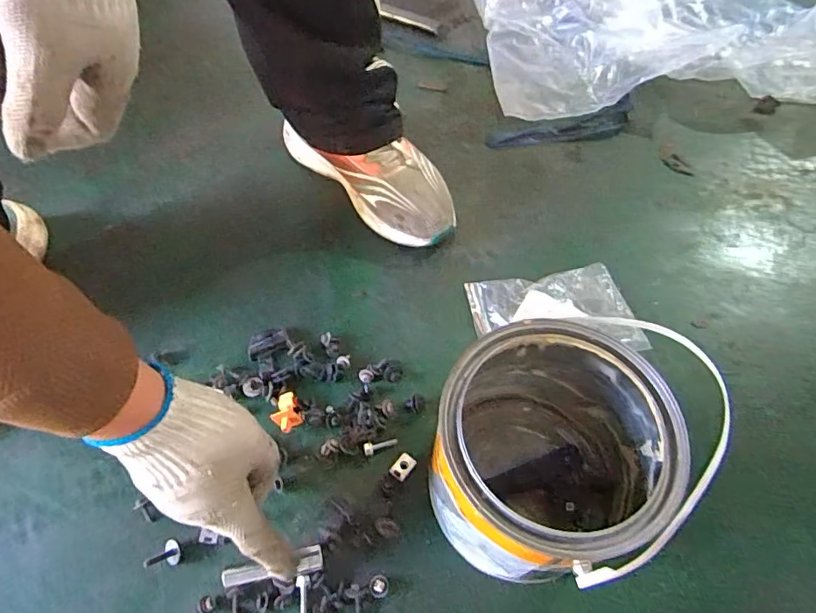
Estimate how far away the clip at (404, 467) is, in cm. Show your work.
Edge pixels: (411, 456), (394, 478)
Real span ≈ 2.5 cm
Span in the image = √((411 − 394)² + (478 − 456)²) = 28 px
Focal length ≈ 520 px
Distance from the camera = focal length × real span / span in the image = 520 × 2.5 / 28 = 46.4 cm
